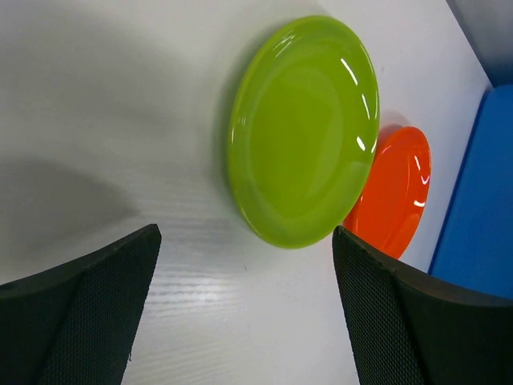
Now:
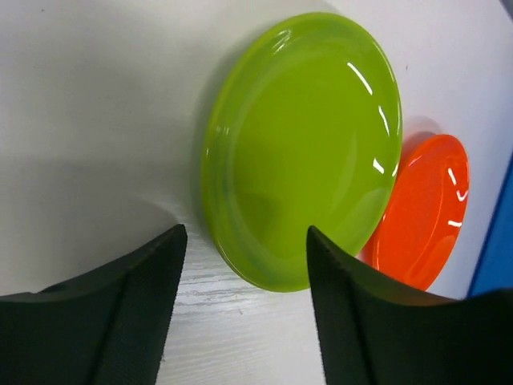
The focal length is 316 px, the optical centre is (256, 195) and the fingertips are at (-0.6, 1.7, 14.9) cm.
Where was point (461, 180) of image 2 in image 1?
[424, 167]
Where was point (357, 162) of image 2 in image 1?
[343, 140]
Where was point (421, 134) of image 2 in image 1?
[391, 126]
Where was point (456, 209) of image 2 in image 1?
[420, 191]
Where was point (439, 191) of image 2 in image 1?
[406, 175]
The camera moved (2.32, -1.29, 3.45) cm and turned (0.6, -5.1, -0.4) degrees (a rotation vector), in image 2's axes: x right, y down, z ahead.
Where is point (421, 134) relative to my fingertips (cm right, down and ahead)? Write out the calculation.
Match in image 1: (391, 126)
Lens distortion: small
Corrected for the turn = (391, 126) rotated by (-0.6, 5.1, 0.4) degrees = (426, 128)
Disparity in y = 128 − 134 = -6 px, too small to triangulate
Estimated depth ≈ 25.9 cm
Right of the camera = (x − centre x) × depth / focal length = (421 − 256) × 25.9 / 316 = 13.5 cm
Down from the camera = (y − centre y) × depth / focal length = (134 − 195) × 25.9 / 316 = -5.0 cm
Offset = (right, down, depth) − fingertips = (13.5, -5.0, 25.9) − (-0.6, 1.7, 14.9) = (14.1, -6.7, 11.0) cm
Would closing now pinch that exact spot? no
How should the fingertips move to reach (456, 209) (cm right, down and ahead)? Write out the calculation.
Match in image 1: (420, 191)
Lens distortion: small, but the shift is too small to rely on once the turn is undone
Estimated depth ≈ 30.7 cm
Right of the camera ≈ 19.7 cm
Down from the camera ≈ 1.4 cm
Offset = (right, down, depth) − fingertips = (19.7, 1.4, 30.7) − (-0.6, 1.7, 14.9) = (20.3, -0.3, 15.8) cm
Would closing now pinch that exact spot? no
